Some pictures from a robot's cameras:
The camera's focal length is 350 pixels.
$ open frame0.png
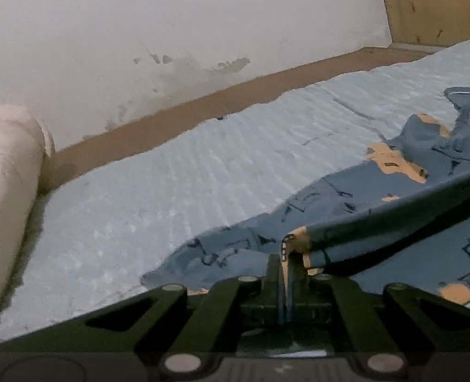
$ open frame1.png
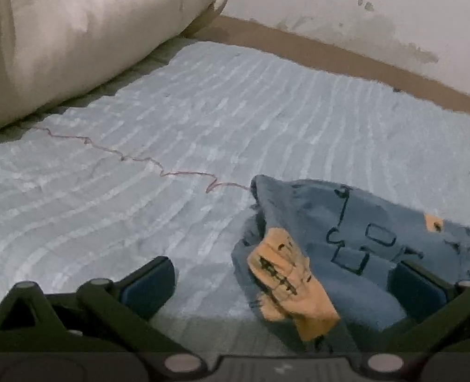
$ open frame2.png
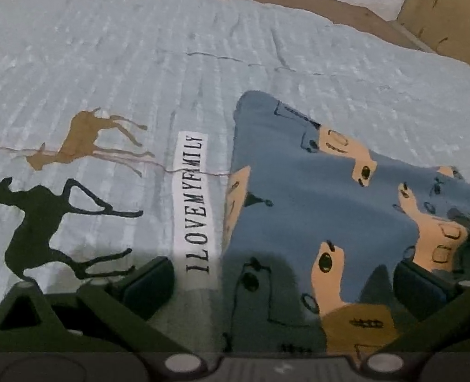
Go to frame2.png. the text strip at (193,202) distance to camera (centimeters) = 19.7
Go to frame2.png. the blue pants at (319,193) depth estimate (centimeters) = 17.5
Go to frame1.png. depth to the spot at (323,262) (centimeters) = 15.2
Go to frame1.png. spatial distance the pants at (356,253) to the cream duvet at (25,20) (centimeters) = 30.1
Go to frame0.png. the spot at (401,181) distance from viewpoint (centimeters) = 26.6
